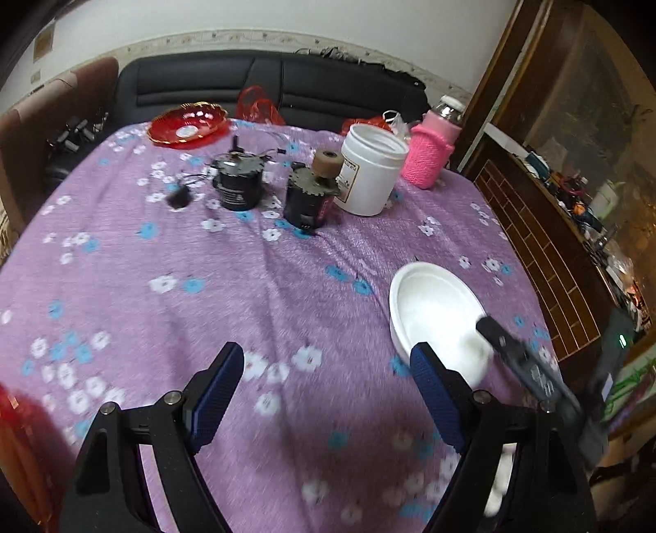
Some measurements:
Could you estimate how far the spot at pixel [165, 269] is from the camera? 21.8 centimeters.
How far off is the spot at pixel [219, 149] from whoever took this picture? 35.8 centimeters.
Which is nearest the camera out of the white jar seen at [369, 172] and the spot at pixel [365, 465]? The spot at pixel [365, 465].
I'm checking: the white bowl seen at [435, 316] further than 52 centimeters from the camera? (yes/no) No.
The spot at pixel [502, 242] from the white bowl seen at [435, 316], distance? 29.0 centimeters.
